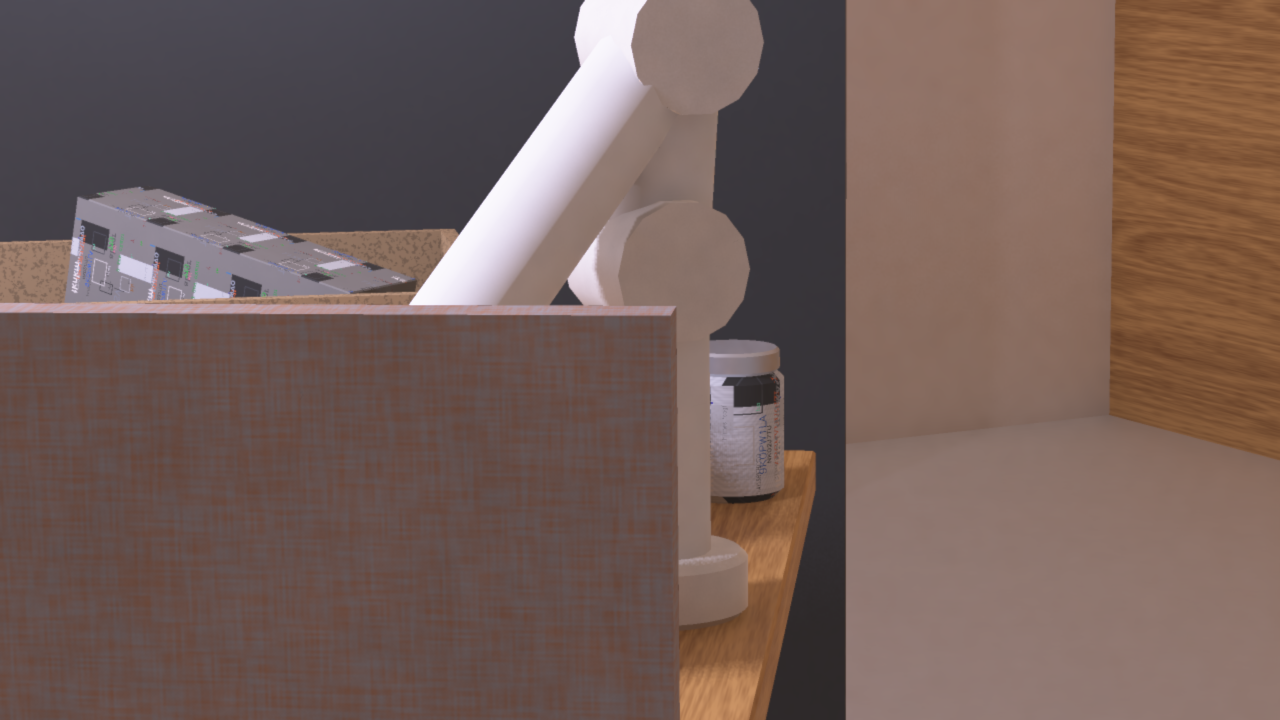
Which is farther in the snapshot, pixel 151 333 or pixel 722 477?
pixel 722 477

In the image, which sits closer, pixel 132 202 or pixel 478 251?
pixel 478 251

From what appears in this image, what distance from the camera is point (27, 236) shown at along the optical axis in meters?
2.52

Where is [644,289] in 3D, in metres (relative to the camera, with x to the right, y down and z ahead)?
(0.002, -0.037, 1.646)

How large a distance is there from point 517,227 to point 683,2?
0.15 metres

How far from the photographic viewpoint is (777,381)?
2.00 metres

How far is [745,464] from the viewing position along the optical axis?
78.41 inches

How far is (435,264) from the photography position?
2050 millimetres

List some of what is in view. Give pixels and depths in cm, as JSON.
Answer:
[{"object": "jar", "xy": [746, 421], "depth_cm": 198.7}]

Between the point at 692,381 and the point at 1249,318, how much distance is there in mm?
4353

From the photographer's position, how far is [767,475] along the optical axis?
2.00m

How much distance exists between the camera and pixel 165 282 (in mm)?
1834

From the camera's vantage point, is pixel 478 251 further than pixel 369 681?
Yes

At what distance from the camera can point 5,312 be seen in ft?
3.16

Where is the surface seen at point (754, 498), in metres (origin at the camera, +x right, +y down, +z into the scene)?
(0.074, 0.089, 2.000)

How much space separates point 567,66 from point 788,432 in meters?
0.34

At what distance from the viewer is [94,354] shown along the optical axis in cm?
96.2

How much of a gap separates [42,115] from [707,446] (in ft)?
3.25
